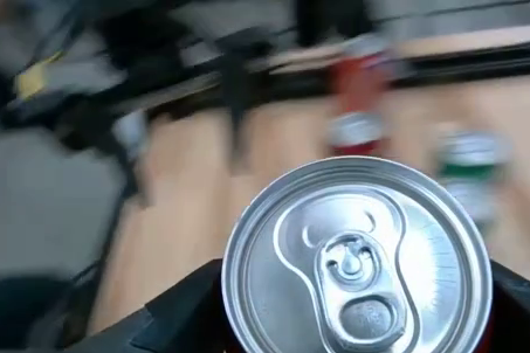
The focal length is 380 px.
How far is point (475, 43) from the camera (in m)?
0.725
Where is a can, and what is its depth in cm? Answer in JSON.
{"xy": [356, 291], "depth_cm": 7.9}
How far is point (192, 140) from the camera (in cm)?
61.2
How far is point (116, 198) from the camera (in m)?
0.538
